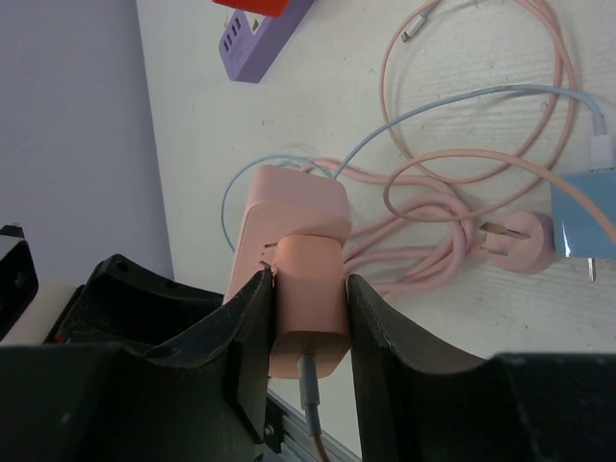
[request] Judging by the image, how wide do you think the pink plug at column 518, row 245 is (centimetres)? Roughly is fine.
[reply] 4 centimetres
[request] how far away is the purple power strip at column 248, row 47 from the camera in this shot
Report lengths in centimetres. Roughly is fine.
[reply] 36 centimetres
[request] In this picture, how far from the camera is the pink plug at column 518, row 245 (centimetres)? Roughly is fine.
[reply] 21 centimetres
